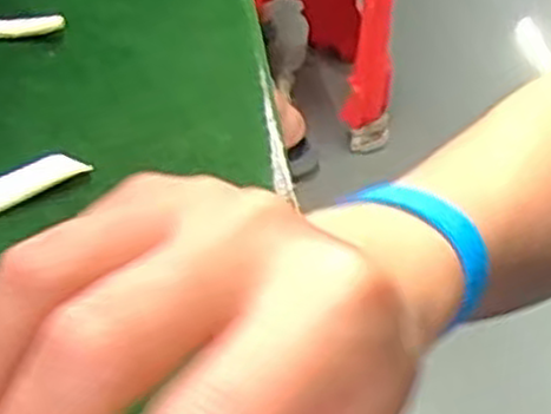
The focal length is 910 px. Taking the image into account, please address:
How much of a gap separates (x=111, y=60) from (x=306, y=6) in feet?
4.623

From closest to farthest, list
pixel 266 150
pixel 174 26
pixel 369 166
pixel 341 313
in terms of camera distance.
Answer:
1. pixel 341 313
2. pixel 266 150
3. pixel 174 26
4. pixel 369 166

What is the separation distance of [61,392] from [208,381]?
0.025 metres

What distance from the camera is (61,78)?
484 mm

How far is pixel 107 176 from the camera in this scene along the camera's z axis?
42.6cm

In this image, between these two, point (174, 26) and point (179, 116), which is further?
point (174, 26)

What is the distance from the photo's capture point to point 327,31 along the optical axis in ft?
5.884

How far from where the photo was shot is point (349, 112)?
5.490ft

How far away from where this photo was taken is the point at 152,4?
54.9 cm

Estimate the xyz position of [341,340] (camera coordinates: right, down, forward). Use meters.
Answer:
(0.012, 0.025, 0.170)

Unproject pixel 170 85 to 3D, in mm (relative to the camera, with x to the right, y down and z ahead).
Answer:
(-57, -66, 493)

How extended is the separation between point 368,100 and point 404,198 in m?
1.385

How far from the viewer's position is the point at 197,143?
46.0 centimetres

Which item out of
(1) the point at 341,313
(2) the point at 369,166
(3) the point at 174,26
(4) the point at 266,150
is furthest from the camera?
(2) the point at 369,166

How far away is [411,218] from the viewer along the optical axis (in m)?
0.285

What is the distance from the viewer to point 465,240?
288 mm

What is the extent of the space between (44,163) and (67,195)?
2.0cm

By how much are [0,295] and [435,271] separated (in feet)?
0.489

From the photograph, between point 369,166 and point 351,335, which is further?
point 369,166

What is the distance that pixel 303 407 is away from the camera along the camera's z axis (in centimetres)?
16.3

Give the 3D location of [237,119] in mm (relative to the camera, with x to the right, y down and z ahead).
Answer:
(-20, -46, 475)

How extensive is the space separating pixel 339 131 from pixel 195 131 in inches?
50.37

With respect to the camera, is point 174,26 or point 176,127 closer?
point 176,127
